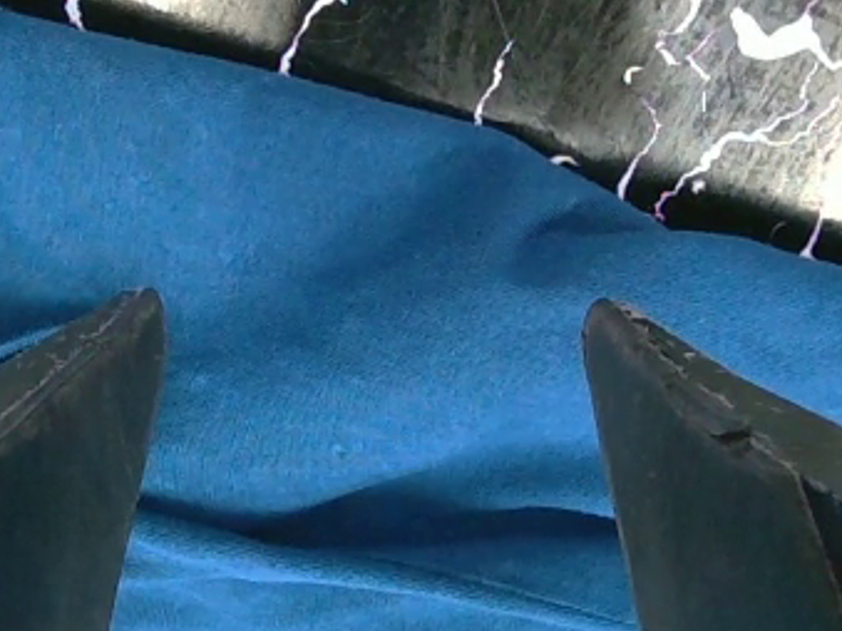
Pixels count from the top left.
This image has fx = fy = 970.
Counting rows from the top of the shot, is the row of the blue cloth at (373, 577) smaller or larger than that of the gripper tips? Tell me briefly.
The row number is larger for the blue cloth at (373, 577).
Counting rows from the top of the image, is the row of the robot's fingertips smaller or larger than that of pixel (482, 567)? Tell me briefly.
The row number is smaller for the robot's fingertips.
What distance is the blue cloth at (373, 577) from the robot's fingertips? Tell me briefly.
I estimate 7.2 centimeters.
